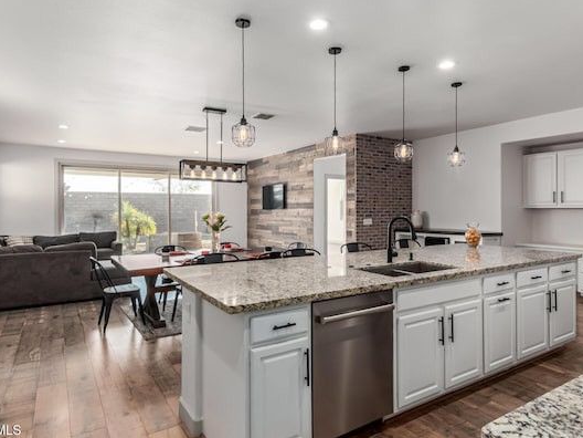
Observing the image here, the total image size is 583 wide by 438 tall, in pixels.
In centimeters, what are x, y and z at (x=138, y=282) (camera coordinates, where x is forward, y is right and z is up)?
(723, -291, -120)

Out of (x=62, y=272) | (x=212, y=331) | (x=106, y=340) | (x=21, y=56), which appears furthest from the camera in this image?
(x=62, y=272)

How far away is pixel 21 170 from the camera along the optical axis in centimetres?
763

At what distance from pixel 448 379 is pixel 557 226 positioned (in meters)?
4.95

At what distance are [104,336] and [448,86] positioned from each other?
15.0ft

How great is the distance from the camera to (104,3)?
2.43 m

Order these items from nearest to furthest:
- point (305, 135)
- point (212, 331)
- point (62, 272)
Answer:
point (212, 331), point (62, 272), point (305, 135)

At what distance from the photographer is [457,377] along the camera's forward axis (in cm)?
259

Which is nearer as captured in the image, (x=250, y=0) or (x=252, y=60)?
(x=250, y=0)

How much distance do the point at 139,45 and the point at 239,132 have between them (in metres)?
1.03

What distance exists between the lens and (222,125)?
580 centimetres

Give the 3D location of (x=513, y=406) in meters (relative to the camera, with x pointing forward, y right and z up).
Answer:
(2.52, 1.49, -1.25)

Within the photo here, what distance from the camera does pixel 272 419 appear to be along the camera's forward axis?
183cm

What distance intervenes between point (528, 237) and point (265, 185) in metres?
5.58

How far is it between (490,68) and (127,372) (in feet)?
13.9

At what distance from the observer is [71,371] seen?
10.4ft

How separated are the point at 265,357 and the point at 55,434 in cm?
149

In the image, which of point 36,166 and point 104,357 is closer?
point 104,357

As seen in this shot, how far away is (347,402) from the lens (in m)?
2.10

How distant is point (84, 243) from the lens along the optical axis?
18.7ft

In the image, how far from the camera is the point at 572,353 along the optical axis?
3.42 metres

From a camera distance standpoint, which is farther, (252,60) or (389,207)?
(389,207)

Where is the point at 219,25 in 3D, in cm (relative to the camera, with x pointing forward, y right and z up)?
(271, -52, 139)
